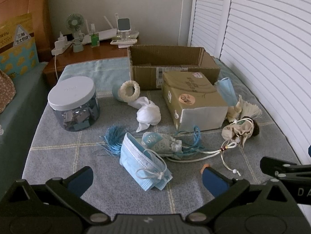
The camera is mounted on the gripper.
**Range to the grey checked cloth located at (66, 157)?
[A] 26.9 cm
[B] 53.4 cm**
[A] 26.9 cm

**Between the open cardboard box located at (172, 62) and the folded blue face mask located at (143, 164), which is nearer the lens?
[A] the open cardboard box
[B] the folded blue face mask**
[B] the folded blue face mask

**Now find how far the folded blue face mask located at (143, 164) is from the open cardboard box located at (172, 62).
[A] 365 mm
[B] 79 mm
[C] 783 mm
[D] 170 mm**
[A] 365 mm

